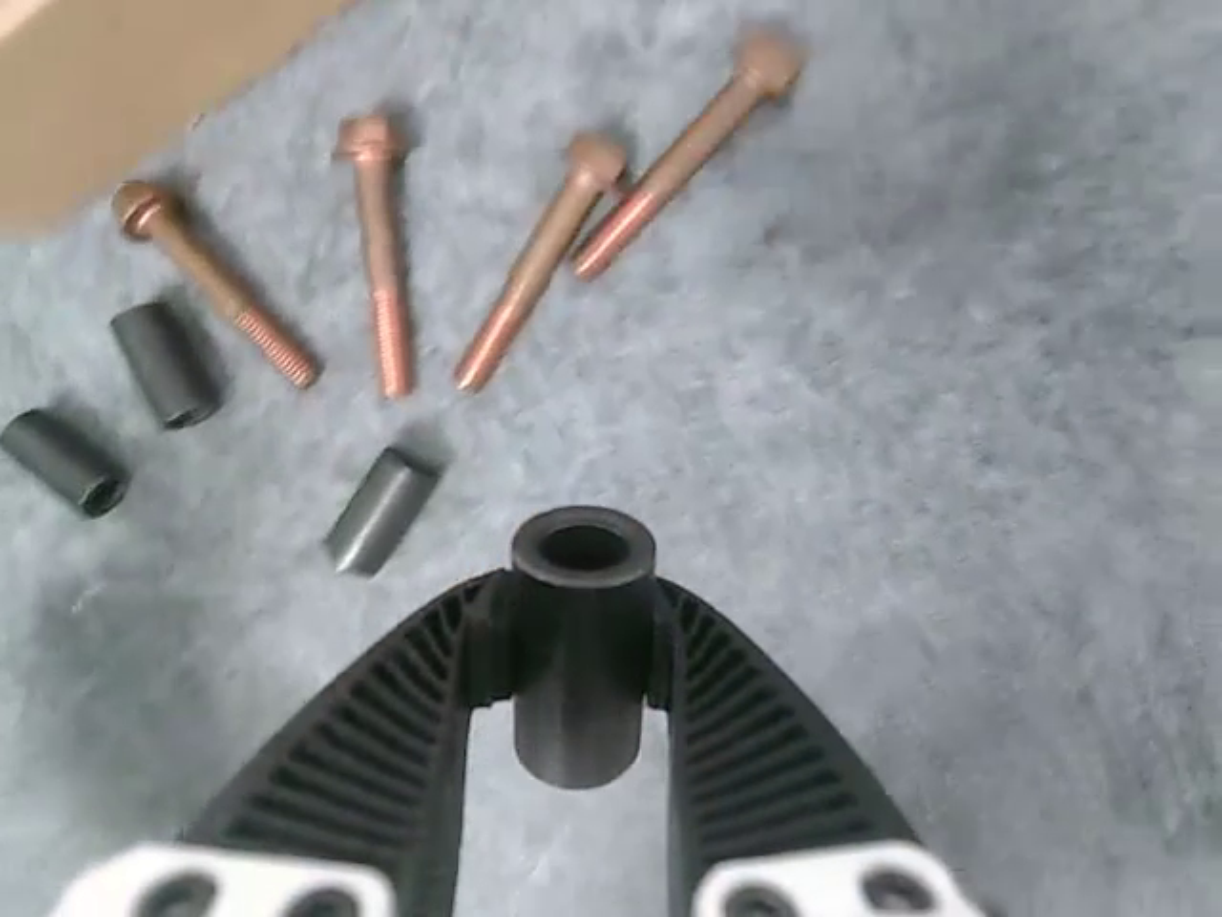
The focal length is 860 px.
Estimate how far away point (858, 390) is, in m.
0.23
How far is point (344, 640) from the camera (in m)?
0.26
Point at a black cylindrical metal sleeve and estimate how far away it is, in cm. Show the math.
Location: (52, 449)
Opposite edges: (47, 483), (85, 436)
Apparent size = √((85 − 47)² + (483 − 436)²) = 60 px
Actual size ≈ 1.7 cm
Distance from the camera = focal length × actual size ÷ apparent size = 860 × 1.7 ÷ 60 = 24.4 cm
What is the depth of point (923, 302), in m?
0.23
